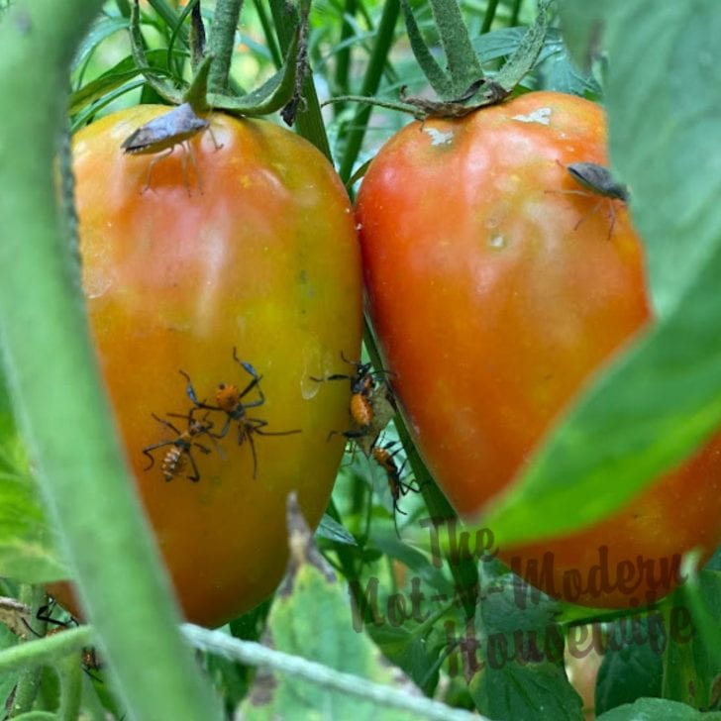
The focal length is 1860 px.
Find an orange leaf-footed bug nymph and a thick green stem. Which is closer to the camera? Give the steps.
Orange leaf-footed bug nymph: at (238, 408), depth ≈ 28.8 cm
Thick green stem: at (429, 492), depth ≈ 35.5 cm
Comparison: 28.8 < 35.5
Closer: orange leaf-footed bug nymph
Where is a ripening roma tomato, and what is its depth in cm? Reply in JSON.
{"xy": [192, 320], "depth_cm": 28.7}
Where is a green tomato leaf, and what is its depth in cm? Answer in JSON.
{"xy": [628, 666], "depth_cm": 38.0}
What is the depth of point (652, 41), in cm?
23.6
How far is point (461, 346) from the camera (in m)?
0.292
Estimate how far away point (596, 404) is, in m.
0.185
